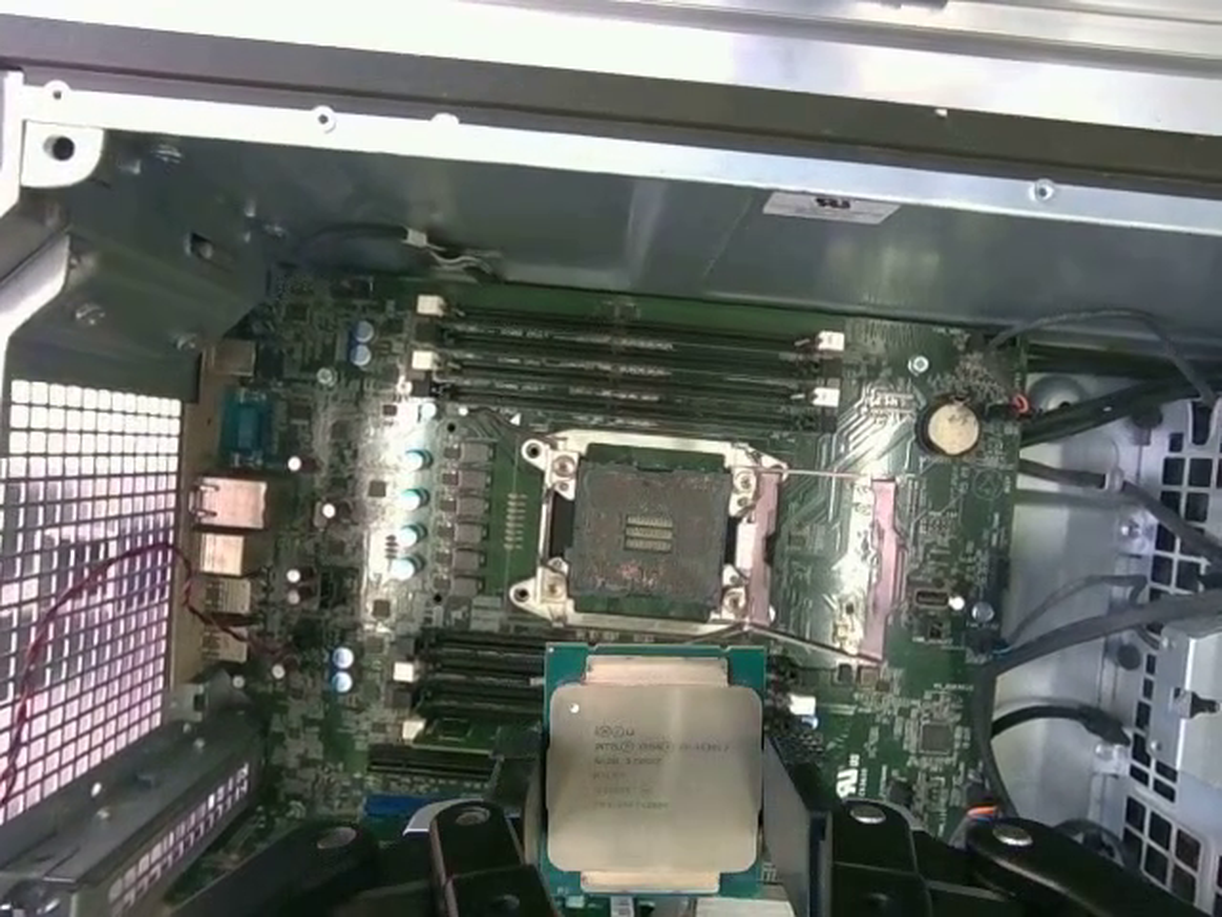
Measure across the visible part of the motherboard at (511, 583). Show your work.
Physical size ≈ 30.6 cm
Edge pixels: (202, 578), (1002, 591)
Size in the image = √((1002 − 202)² + (591 − 578)²) = 800 px
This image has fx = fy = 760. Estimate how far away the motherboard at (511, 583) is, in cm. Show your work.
Distance = focal length × physical size / size in the image = 760 × 30.6 / 800 = 29.1 cm
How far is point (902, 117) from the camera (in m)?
0.144
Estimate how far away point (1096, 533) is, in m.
0.315
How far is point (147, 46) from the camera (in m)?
0.141
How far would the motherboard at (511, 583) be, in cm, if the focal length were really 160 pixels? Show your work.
Distance = focal length × physical size / size in the image = 160 × 30.6 / 800 = 6.1 cm
